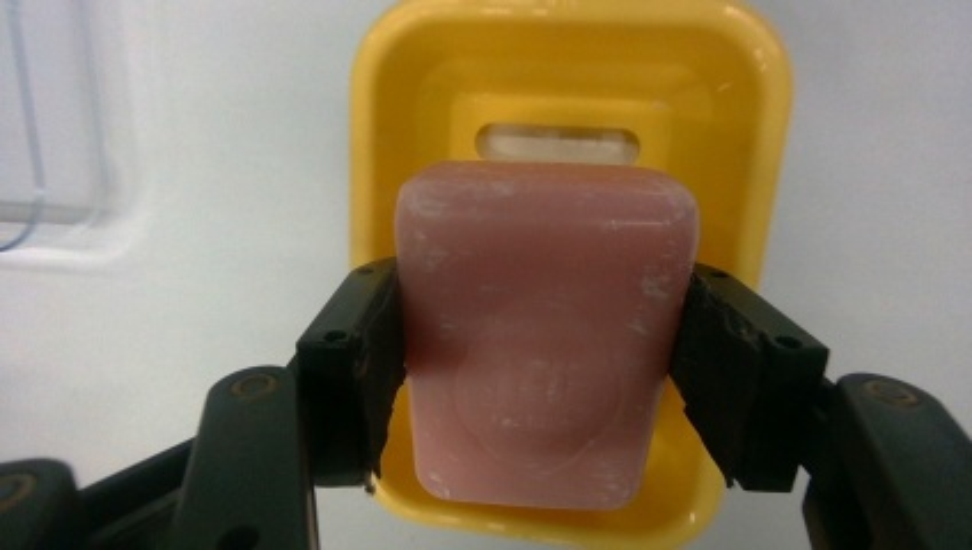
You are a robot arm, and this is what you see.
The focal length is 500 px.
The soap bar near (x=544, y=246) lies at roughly 7.6cm from the camera.
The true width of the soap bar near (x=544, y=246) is 4.5cm.
